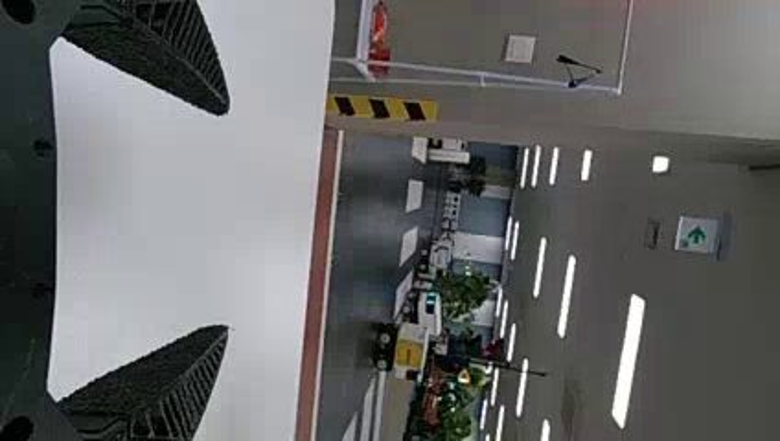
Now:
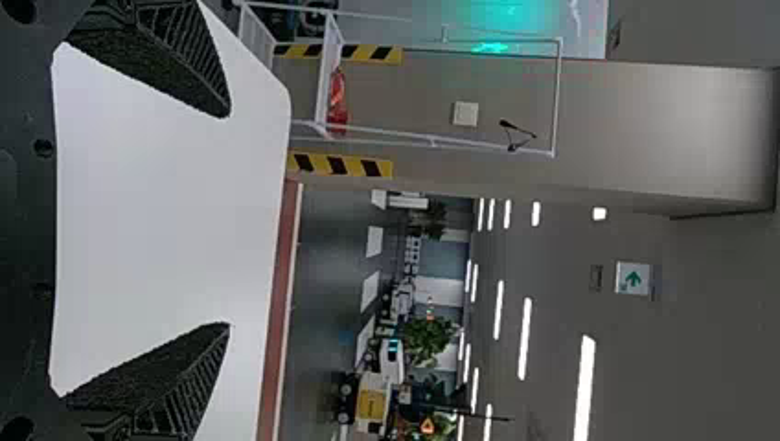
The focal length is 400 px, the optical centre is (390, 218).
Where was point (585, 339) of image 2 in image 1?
[634, 299]
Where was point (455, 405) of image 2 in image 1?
[491, 357]
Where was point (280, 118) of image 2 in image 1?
[322, 11]
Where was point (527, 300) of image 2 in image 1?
[571, 258]
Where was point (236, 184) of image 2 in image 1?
[272, 78]
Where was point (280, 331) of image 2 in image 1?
[322, 279]
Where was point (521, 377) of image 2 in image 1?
[561, 335]
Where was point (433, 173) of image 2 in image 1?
[481, 116]
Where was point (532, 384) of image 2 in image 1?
[572, 342]
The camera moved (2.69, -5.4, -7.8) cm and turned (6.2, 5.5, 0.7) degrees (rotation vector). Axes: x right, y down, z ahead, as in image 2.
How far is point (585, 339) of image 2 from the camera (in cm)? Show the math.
In image 1: (634, 299)
Lens distortion: small
Without the rotation = (634, 299) rotated by (-6.2, -5.5, -0.7) degrees = (591, 337)
Parallax in x = 591 - 585 = 6 px, too small to triangulate
Depth by eye ≈ 386.0 cm
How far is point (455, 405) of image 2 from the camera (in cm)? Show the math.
In image 1: (491, 357)
Lens distortion: small
Without the rotation = (491, 357) rotated by (-6.2, -5.5, -0.7) degrees = (456, 403)
Parallax in y = 403 - 405 = -2 px, too small to triangulate
Depth by eye ≈ 635.9 cm
